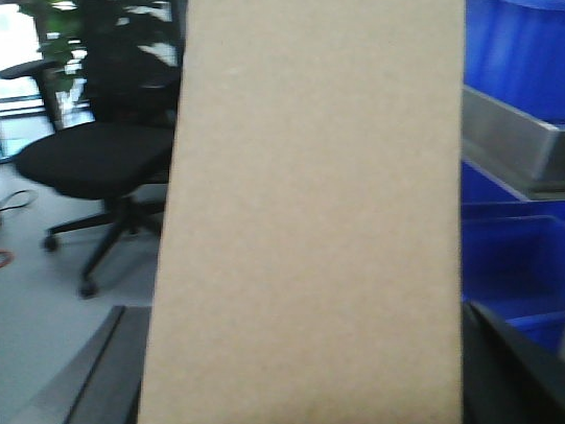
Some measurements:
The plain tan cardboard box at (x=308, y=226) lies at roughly 7.8 cm from the camera.
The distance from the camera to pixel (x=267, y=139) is 8.0 cm.
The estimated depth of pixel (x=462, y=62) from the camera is 8.4 cm.
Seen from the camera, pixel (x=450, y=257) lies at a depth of 7.8 cm.
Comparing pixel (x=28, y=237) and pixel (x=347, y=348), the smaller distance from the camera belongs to pixel (x=347, y=348).
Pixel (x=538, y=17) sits 68.2 cm from the camera.
